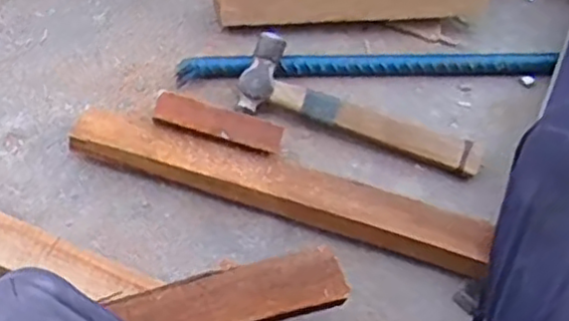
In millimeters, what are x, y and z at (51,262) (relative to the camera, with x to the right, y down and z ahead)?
(-251, 110, 708)

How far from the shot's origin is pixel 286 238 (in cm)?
79.7

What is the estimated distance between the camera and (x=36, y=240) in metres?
0.707

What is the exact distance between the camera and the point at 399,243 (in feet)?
2.585

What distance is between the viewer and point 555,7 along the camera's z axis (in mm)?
953

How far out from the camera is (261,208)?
79.1cm

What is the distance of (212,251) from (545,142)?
1.407 feet

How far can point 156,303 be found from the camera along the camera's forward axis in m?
0.638

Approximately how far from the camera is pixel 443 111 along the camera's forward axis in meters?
0.910

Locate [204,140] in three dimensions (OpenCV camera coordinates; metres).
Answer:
(-0.094, -0.023, 0.788)

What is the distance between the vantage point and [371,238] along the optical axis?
785 millimetres

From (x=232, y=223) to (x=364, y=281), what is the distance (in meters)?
0.162

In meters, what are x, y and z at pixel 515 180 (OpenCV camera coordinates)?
(0.143, 0.013, 0.460)

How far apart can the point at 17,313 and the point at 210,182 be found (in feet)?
1.049

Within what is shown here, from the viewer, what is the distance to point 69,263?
712mm

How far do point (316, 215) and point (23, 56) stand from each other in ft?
1.360

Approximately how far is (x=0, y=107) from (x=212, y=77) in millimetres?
264
